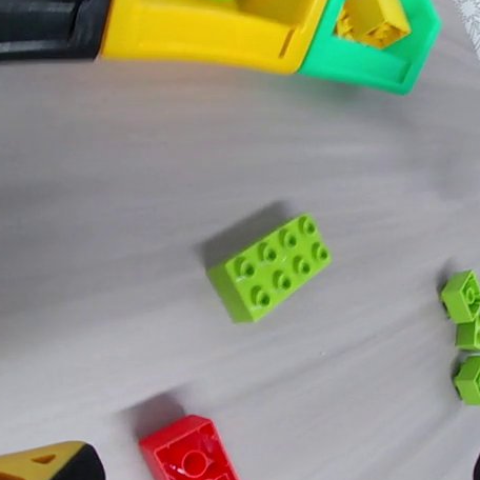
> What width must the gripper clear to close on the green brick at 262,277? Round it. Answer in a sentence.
To grasp the green brick at 262,277, the gripper must open about 3cm.
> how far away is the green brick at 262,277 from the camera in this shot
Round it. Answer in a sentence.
The distance between the lens and the green brick at 262,277 is 22cm.
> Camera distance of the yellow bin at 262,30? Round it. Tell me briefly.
The yellow bin at 262,30 is at a depth of 21cm.
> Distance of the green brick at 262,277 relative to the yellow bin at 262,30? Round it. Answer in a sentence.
Taking depth into account, the yellow bin at 262,30 and the green brick at 262,277 are 13cm apart.
